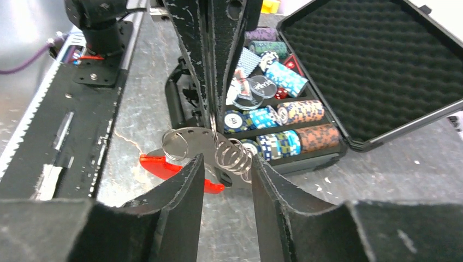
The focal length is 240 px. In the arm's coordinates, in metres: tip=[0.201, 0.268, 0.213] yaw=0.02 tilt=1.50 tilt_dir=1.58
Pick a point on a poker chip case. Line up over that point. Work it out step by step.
Poker chip case: at (380, 57)
Going straight down, the gripper lands at: (200, 230)
Error right in the picture ~ 0.287 m
Error up in the picture ~ 0.276 m
Picture right, in the arm's axes = (cos(yaw), sin(yaw)) = (cos(0.02), sin(0.02)) = (1.000, 0.020)
Picture up, in the arm's axes = (-sin(yaw), cos(yaw)) = (-0.020, 1.000)
Move = error right * picture right + error up * picture up = 0.287 * (1.000, 0.020) + 0.276 * (-0.020, 1.000) = (0.281, 0.282) m
New position = tip + move = (0.201, 0.268) + (0.281, 0.282) = (0.482, 0.550) m
Distance to move = sqrt(0.281**2 + 0.282**2) = 0.398 m
Lined up before the move (within 0.02 m)? 0.398 >= 0.02, so no
